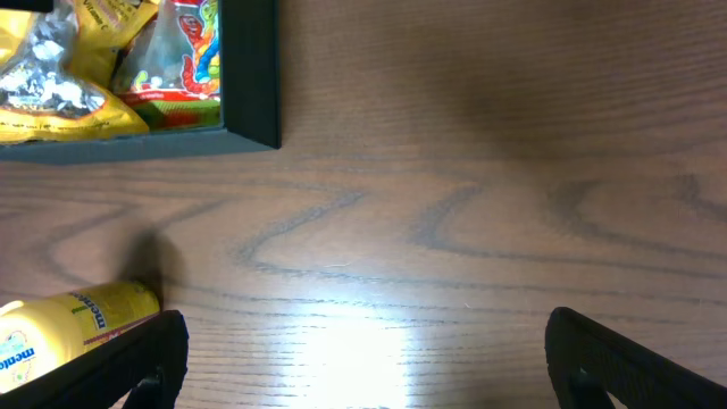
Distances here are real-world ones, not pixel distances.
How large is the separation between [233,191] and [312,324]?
0.395ft

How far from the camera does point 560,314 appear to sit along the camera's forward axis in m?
0.09

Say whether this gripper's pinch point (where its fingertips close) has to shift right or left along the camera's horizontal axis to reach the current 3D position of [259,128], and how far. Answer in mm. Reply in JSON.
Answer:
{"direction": "left", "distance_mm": 68}

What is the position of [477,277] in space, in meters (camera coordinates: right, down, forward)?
(0.083, 0.053, 0.259)

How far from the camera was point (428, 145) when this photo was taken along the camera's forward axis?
266 millimetres

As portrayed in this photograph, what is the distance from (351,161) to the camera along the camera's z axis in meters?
0.28

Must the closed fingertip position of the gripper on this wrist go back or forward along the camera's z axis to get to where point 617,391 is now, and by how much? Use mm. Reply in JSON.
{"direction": "back", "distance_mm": 28}

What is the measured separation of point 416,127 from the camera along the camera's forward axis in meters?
0.27

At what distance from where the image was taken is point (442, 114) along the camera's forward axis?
0.868 feet

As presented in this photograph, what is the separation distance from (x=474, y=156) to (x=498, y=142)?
0.061 feet

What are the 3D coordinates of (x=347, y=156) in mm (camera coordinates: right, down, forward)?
(-10, -35, 276)

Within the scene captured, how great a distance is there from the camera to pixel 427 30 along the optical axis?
0.876 feet

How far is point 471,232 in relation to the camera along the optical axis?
26.0 centimetres

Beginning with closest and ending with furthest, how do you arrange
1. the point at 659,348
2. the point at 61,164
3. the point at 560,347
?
the point at 560,347, the point at 659,348, the point at 61,164

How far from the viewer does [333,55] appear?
0.28m

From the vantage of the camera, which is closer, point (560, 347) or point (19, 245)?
point (560, 347)

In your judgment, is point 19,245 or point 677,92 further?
point 19,245

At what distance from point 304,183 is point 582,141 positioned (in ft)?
0.65

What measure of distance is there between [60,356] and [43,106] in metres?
0.16

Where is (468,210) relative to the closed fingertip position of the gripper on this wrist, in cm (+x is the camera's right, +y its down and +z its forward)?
(7.7, -2.9, 16.6)

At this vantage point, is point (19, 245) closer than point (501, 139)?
No

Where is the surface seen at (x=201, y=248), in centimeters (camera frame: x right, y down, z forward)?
(-12.7, 3.6, 29.5)

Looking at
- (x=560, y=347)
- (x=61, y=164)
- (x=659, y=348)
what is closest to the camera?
(x=560, y=347)

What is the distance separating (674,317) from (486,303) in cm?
11.8

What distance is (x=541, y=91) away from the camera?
0.25 meters

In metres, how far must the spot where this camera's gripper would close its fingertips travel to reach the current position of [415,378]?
0.20

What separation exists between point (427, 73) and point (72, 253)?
1.091ft
